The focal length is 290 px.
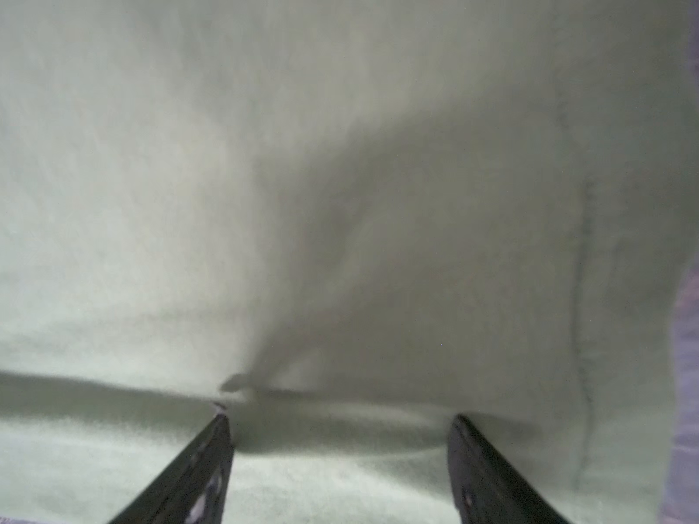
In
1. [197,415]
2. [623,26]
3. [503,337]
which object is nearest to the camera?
[623,26]

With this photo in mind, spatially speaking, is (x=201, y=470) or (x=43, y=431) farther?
(x=43, y=431)

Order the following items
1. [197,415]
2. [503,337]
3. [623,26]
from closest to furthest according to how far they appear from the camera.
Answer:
[623,26], [503,337], [197,415]

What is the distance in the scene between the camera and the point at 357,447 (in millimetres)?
101

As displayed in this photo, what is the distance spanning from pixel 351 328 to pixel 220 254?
0.04m

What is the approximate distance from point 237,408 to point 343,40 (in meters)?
0.11

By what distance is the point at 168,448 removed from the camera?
11.3 centimetres

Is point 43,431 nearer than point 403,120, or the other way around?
point 403,120

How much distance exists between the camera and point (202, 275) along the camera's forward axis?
0.09 metres

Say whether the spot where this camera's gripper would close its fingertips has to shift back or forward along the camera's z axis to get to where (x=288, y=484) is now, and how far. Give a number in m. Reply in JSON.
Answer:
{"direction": "forward", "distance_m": 0.019}

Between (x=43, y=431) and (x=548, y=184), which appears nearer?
(x=548, y=184)

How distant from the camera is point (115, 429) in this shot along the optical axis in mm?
110

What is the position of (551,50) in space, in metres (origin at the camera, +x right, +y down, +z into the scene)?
(0.043, -0.042, 0.064)

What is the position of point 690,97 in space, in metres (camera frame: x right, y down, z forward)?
(0.071, -0.032, 0.063)

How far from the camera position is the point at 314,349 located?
96 mm

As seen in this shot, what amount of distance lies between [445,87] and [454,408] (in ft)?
0.28

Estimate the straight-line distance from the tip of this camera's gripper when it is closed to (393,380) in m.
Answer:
0.02

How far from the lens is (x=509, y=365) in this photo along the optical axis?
0.09 meters

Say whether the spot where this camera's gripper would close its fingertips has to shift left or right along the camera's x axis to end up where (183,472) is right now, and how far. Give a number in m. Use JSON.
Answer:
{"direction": "left", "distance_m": 0.036}

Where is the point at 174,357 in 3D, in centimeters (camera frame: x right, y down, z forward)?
(-6.1, 3.1, 10.2)

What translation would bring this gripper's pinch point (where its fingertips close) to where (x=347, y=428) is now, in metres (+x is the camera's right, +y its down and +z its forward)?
(0.002, 0.003, 0.007)

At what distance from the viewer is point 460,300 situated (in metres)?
0.08

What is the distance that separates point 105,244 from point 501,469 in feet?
0.40

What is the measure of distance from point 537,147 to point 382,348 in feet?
0.21

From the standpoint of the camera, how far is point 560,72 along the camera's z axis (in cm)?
6.5

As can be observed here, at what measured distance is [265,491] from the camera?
118 millimetres
